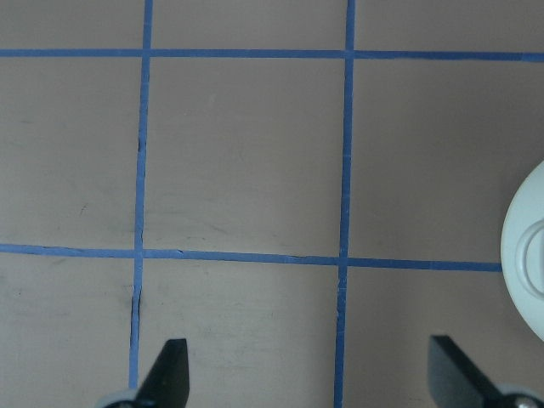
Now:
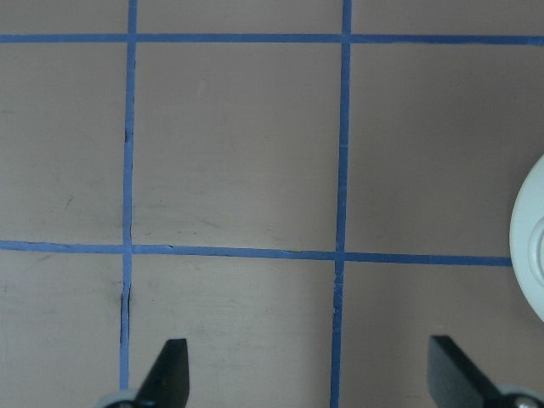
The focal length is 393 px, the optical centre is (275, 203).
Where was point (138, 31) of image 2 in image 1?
[152, 47]
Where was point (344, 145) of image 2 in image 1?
[347, 155]
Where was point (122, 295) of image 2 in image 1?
[133, 298]
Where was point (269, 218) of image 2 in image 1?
[276, 224]
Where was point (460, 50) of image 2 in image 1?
[457, 66]
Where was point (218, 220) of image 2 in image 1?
[226, 226]
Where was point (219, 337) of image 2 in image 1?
[226, 339]
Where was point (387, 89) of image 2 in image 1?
[388, 102]
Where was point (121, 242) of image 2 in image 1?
[132, 247]
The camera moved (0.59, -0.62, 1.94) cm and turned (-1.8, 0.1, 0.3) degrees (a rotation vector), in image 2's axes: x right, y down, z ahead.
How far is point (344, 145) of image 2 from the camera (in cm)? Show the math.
Match in image 1: (347, 155)
Lens distortion: small
Corrected for the turn = (347, 155) rotated by (1.8, -0.1, -0.3) degrees = (346, 142)
Disparity in y = 142 - 145 = -3 px, too small to triangulate
Estimated depth ≈ 43.4 cm
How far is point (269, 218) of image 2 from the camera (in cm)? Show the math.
Match in image 1: (276, 224)
Lens distortion: small
Corrected for the turn = (276, 224) rotated by (1.8, -0.1, -0.3) degrees = (275, 212)
Disparity in x = 275 - 269 = 6 px, too small to triangulate
Estimated depth ≈ 44.0 cm
